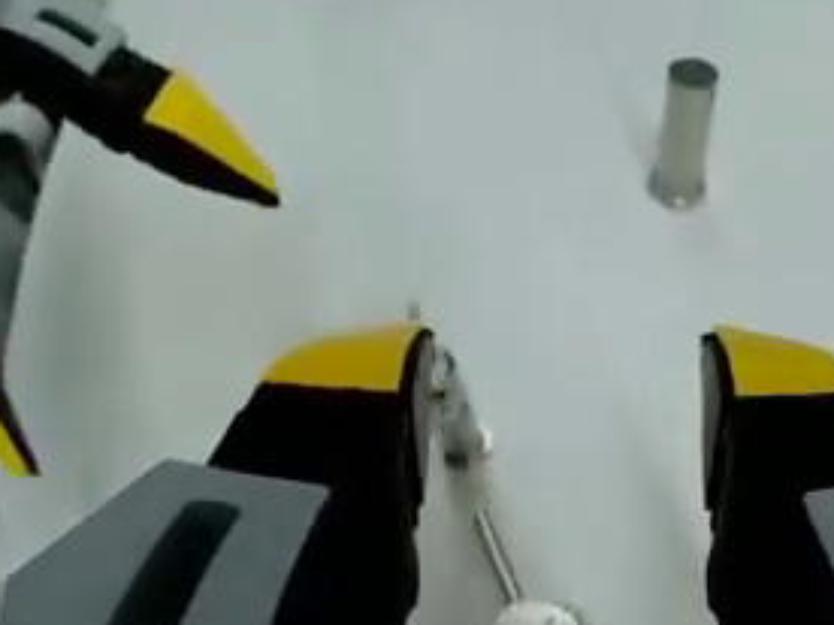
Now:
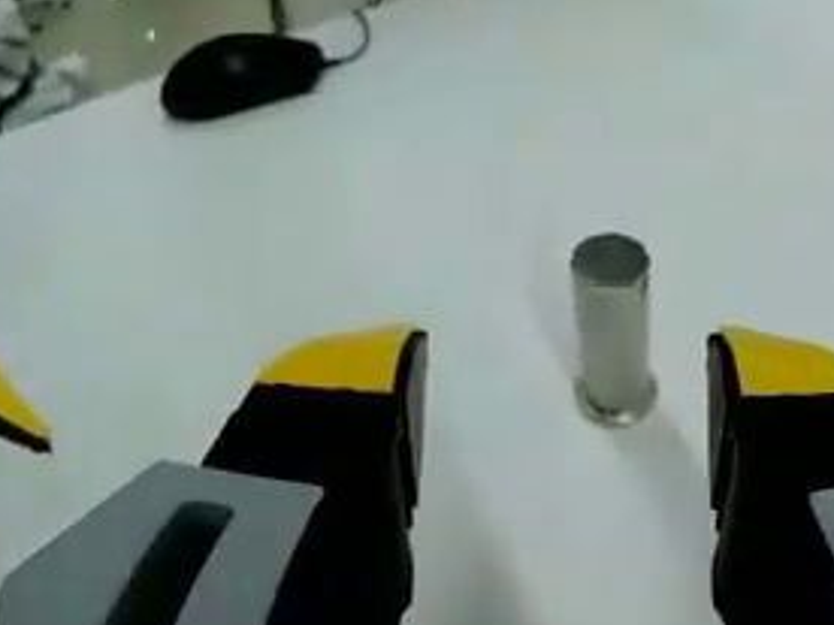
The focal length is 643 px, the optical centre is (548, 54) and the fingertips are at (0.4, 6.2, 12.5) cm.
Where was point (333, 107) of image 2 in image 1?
out of view
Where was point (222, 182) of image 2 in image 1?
[348, 32]
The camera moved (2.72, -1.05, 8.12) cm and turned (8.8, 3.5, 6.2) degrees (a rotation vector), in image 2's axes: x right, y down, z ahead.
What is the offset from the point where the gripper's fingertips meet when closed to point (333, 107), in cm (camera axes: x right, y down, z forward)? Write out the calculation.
In image 1: out of view, so can't triangulate
Depth by eye ≈ 35.1 cm
Right of the camera ≈ -12.2 cm
Down from the camera ≈ 3.0 cm
From the fingertips = (right, down, depth) - fingertips = (-12.2, 3.0, 35.1) - (0.4, 6.2, 12.5) = (-12.6, -3.2, 22.6) cm
Is that point where the fingertips would close? no
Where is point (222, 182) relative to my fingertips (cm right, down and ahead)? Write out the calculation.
In image 1: (348, 32)
Lens distortion: too large to triangulate
Depth by eye ≈ 29.2 cm
Right of the camera ≈ -16.6 cm
Down from the camera ≈ 6.5 cm
From the fingertips = (right, down, depth) - fingertips = (-16.6, 6.5, 29.2) - (0.4, 6.2, 12.5) = (-17.0, 0.3, 16.7) cm
Is that point where the fingertips would close? no
